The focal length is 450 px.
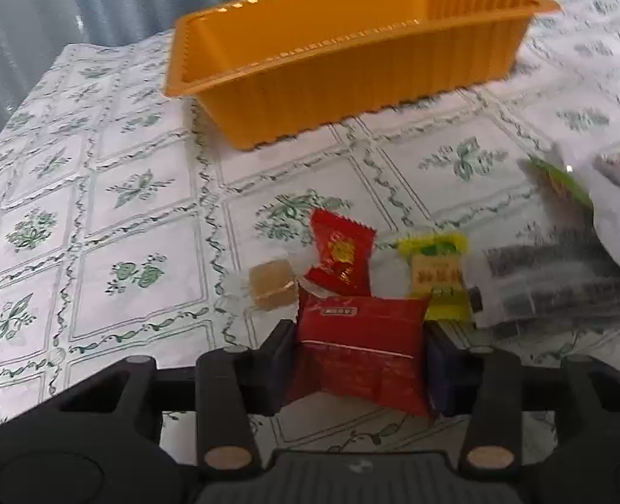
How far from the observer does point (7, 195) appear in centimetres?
34.6

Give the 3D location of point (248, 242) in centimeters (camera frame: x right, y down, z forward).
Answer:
(-3.3, -0.5, 24.2)

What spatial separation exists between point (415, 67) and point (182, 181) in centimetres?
17.4

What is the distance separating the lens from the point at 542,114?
26.5 cm

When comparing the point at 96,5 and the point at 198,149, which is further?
the point at 96,5

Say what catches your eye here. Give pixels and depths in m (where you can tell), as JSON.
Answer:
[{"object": "small red packet", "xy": [342, 250], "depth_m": 0.196}, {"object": "brown cube candy", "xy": [270, 283], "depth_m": 0.207}, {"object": "large red snack packet", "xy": [360, 322], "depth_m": 0.143}, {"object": "yellow packet", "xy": [435, 277], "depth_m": 0.185}, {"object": "dark clear packet", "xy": [557, 289]}]

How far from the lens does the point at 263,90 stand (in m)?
0.256

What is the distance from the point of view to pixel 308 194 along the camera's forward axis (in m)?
0.258

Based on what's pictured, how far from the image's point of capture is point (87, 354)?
207mm

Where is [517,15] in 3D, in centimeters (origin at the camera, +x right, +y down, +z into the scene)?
(13.2, -15.3, 23.9)

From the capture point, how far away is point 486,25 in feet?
0.822

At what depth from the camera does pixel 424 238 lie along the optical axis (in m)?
0.206

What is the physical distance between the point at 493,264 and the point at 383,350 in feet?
0.235

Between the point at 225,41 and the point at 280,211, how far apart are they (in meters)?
0.236

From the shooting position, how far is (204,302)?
0.217 metres

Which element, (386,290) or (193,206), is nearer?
(386,290)

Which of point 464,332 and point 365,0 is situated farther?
point 365,0

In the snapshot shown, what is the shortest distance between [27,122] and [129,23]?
0.282 meters
